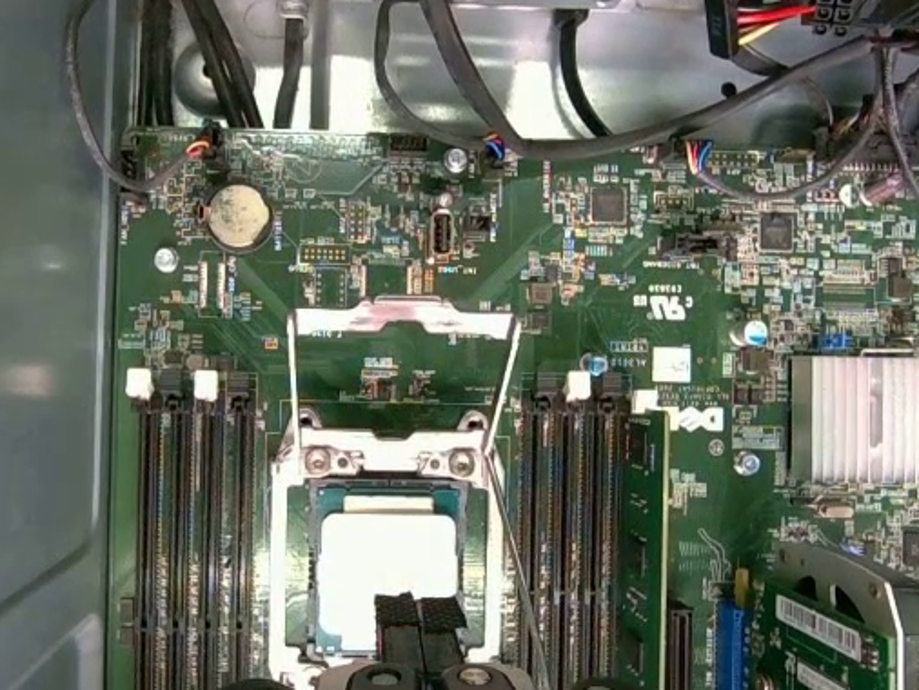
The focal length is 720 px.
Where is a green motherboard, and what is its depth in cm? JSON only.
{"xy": [338, 211], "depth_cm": 23.8}
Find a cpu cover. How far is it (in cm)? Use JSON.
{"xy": [402, 316], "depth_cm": 23.4}
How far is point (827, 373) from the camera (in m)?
0.232
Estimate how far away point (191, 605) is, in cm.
23.2
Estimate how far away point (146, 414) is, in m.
0.228
